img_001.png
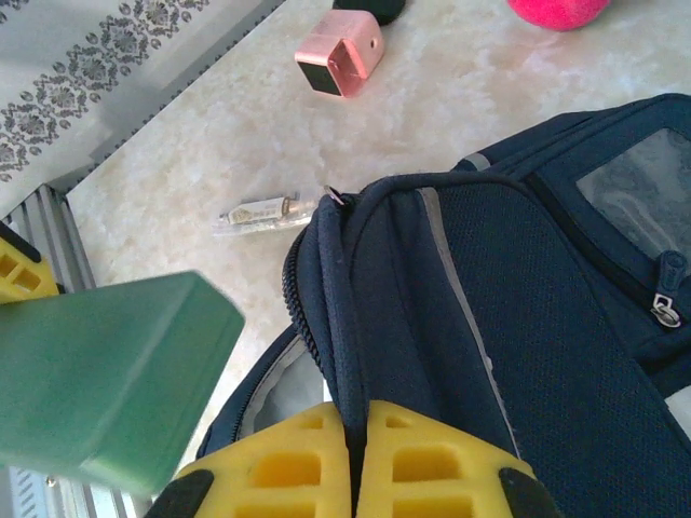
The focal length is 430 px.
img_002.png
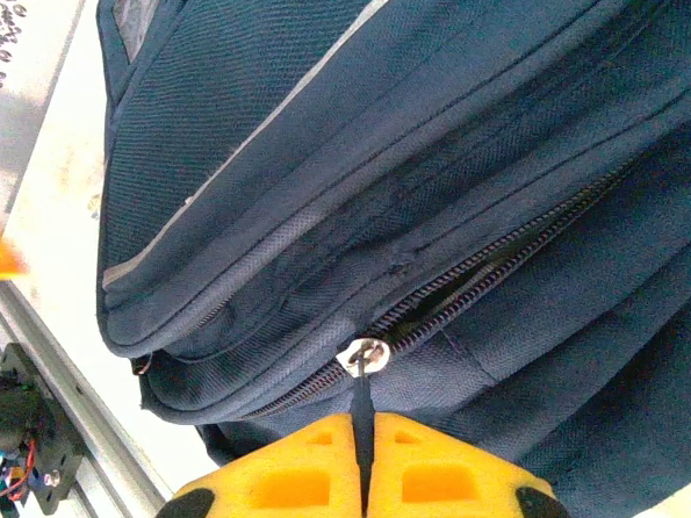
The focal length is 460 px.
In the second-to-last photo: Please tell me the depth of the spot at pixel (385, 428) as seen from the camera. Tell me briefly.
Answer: I'd estimate 7.7 cm.
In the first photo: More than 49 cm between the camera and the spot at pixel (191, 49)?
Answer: Yes
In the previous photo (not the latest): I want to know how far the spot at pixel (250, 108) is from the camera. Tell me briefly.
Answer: Maybe 53.6 cm.
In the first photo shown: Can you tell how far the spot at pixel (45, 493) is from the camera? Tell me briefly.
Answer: That's 41.2 cm.
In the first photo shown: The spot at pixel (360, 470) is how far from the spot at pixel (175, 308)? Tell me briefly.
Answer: roughly 8.9 cm
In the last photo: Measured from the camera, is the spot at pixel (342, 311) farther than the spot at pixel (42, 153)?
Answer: No
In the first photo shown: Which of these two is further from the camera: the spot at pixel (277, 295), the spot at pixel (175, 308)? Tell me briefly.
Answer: The spot at pixel (277, 295), it's more distant.
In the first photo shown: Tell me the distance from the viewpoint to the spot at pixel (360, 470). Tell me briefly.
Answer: 7.0 cm, roughly.
